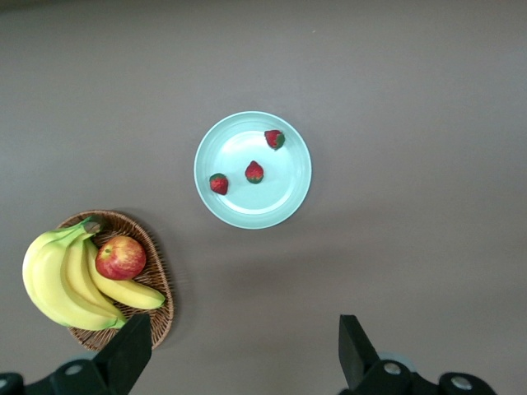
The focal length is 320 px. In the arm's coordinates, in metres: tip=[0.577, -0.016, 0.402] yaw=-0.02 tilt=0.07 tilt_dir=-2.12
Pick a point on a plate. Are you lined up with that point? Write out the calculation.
Plate: pixel (235, 141)
Spot straight below the gripper: (268, 202)
Offset right in the image ≈ -0.055 m
Offset up in the image ≈ 0.106 m
Image right, in the arm's axes = (cos(yaw), sin(yaw)) = (cos(-0.02), sin(-0.02)) = (1.000, -0.020)
Image up, in the arm's axes = (-sin(yaw), cos(yaw)) = (0.020, 1.000)
Move = offset right * image right + offset up * image up = -0.055 * (1.000, -0.020) + 0.106 * (0.020, 1.000) = (-0.053, 0.107) m
Goal = tip + move = (0.577, -0.016) + (-0.053, 0.107) = (0.524, 0.091) m
Length of the move = sqrt((-0.053)^2 + 0.107^2) = 0.119 m
Lined up (within 0.02 m)? 0.119 >= 0.02, so no
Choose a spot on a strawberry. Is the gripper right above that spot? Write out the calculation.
Strawberry: pixel (253, 172)
Spot straight below the gripper: (268, 202)
Offset right in the image ≈ -0.023 m
Offset up in the image ≈ 0.055 m
Image right, in the arm's axes = (cos(yaw), sin(yaw)) = (cos(-0.02), sin(-0.02)) = (1.000, -0.020)
Image up, in the arm's axes = (-sin(yaw), cos(yaw)) = (0.020, 1.000)
Move = offset right * image right + offset up * image up = -0.023 * (1.000, -0.020) + 0.055 * (0.020, 1.000) = (-0.022, 0.055) m
Goal = tip + move = (0.577, -0.016) + (-0.022, 0.055) = (0.555, 0.039) m
Length of the move = sqrt((-0.022)^2 + 0.055^2) = 0.059 m
Lined up (within 0.02 m)? 0.059 >= 0.02, so no
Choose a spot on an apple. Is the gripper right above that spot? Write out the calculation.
Apple: pixel (121, 258)
Spot straight below the gripper: (268, 202)
Offset right in the image ≈ -0.236 m
Offset up in the image ≈ -0.076 m
Image right, in the arm's axes = (cos(yaw), sin(yaw)) = (cos(-0.02), sin(-0.02)) = (1.000, -0.020)
Image up, in the arm's axes = (-sin(yaw), cos(yaw)) = (0.020, 1.000)
Move = offset right * image right + offset up * image up = -0.236 * (1.000, -0.020) + (-0.076) * (0.020, 1.000) = (-0.238, -0.071) m
Goal = tip + move = (0.577, -0.016) + (-0.238, -0.071) = (0.339, -0.087) m
Length of the move = sqrt((-0.238)^2 + (-0.071)^2) = 0.248 m
Lined up (within 0.02 m)? 0.248 >= 0.02, so no
